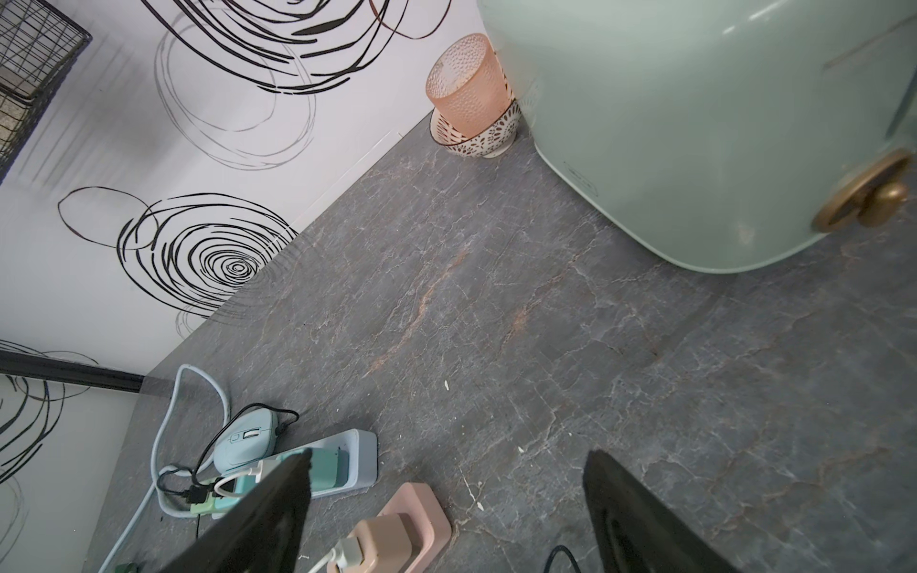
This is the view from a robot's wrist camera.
How far is it from the fingertips to the toaster at pixel [696, 125]?
A) 25.5 cm
B) 14.9 cm
C) 8.7 cm
Answer:
B
